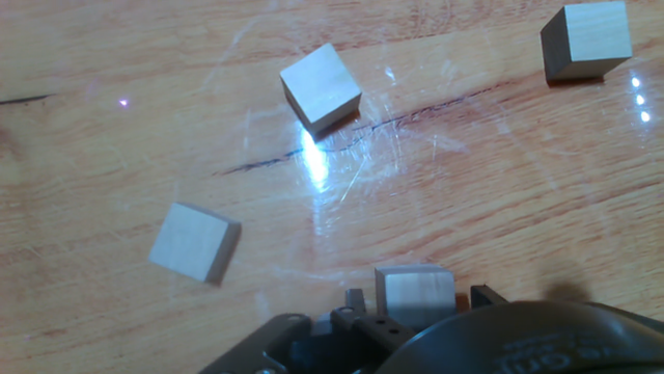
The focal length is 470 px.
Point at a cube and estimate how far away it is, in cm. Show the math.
Location: (199, 234)
Endpoints: (183, 273), (208, 209)
Size in pixels = sqrt((208 - 183)^2 + (273 - 209)^2) = 69 px
Physical size: about 3.2 cm
Depth = focal length * physical size / size in pixels = 470 * 3.2 / 69 = 21.8 cm
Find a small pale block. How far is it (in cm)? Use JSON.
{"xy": [586, 43], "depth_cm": 23.1}
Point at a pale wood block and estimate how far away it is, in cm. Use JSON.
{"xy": [416, 295], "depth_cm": 20.2}
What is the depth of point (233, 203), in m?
0.255
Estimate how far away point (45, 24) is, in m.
0.263
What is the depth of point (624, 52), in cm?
22.9
